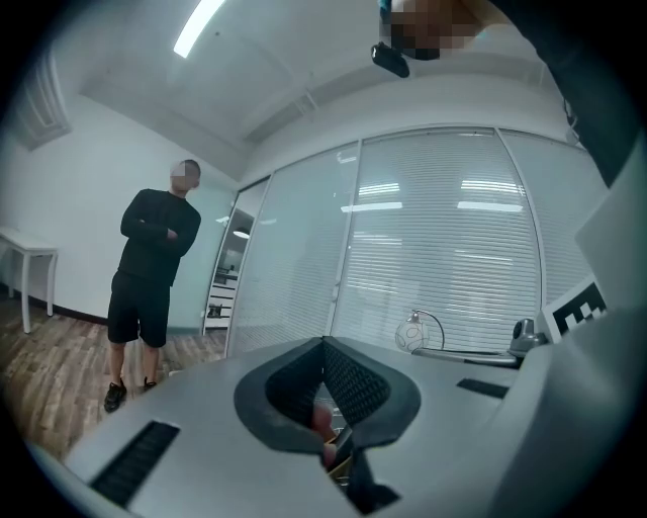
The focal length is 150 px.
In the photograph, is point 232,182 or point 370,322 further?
point 232,182

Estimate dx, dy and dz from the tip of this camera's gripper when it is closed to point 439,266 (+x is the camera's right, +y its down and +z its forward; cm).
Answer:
(56.7, -1.9, 54.5)

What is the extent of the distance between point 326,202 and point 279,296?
0.801 metres

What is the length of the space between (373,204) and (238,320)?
5.176 ft

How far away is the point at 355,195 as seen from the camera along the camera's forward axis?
0.993 metres

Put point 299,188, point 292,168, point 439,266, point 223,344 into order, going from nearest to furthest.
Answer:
point 439,266
point 299,188
point 292,168
point 223,344

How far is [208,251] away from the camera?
6.442 feet

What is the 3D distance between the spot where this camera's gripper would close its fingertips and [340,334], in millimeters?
814

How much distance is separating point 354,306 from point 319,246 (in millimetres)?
458

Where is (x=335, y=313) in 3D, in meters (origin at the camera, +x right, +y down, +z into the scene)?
(0.066, 0.315, 0.869)

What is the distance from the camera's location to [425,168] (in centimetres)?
79.1

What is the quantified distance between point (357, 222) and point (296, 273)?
55.3cm

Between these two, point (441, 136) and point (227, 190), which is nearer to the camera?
point (441, 136)

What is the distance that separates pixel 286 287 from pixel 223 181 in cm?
218.4

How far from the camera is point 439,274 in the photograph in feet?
2.124

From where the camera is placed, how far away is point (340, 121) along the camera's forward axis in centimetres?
129.5

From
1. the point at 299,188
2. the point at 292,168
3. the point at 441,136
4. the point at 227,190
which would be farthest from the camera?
the point at 227,190

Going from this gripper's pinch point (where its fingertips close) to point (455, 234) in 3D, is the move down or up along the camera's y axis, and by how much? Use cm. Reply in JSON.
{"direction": "up", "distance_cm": 18.6}

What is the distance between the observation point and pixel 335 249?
971 mm

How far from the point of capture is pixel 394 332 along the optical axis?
685mm

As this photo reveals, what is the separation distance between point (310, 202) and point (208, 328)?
270.0 centimetres

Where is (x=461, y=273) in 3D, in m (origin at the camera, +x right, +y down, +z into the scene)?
(0.669, 0.068, 0.592)

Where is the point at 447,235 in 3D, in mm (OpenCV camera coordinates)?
(643, -128, 663)

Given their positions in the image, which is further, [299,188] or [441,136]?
[299,188]

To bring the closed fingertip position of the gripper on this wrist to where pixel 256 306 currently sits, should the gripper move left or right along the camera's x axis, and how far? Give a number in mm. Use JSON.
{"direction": "left", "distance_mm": 603}

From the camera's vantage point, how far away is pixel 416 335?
0.467 metres

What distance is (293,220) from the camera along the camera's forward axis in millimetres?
1256
